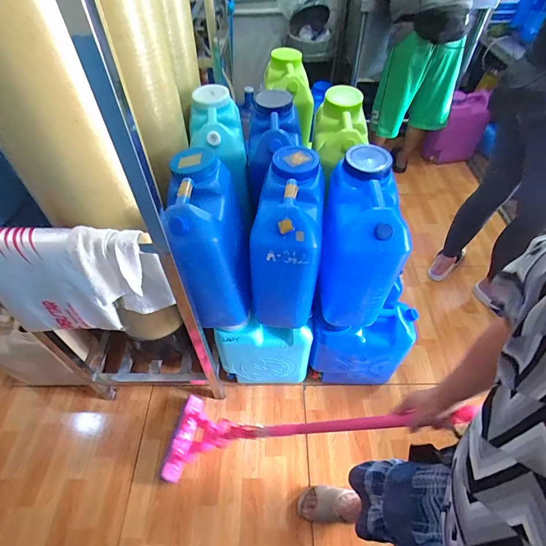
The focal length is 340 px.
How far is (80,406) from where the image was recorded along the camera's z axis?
1.367 meters

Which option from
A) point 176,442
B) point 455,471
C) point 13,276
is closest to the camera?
point 455,471

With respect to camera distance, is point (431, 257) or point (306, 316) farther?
point (431, 257)

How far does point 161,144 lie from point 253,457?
1111 mm

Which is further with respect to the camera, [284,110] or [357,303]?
[284,110]

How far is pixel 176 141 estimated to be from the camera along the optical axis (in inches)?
39.36

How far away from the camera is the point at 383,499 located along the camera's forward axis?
73.4cm

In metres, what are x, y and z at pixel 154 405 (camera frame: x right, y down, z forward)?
(-0.480, 0.534, 1.364)

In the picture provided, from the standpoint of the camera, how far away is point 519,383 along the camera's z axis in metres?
0.256

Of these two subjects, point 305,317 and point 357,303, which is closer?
point 357,303

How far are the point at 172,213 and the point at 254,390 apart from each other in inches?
36.31

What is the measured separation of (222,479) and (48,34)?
1.300m

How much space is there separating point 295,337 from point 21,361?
0.959 meters

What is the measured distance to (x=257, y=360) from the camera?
1211mm

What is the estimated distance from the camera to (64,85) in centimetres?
52.5

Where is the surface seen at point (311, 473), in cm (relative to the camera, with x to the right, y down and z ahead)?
(13.9, 72.9, 122.3)

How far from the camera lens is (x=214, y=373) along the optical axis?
120.7 cm

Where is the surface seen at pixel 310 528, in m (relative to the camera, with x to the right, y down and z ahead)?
(0.123, 0.845, 1.117)

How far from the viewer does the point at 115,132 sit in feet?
1.569

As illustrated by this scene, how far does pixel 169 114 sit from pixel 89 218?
411 mm

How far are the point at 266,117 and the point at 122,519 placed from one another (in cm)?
141.4

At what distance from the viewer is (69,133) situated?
1.891ft

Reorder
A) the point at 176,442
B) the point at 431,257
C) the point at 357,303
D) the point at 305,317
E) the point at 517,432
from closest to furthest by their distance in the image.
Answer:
the point at 517,432, the point at 357,303, the point at 305,317, the point at 176,442, the point at 431,257
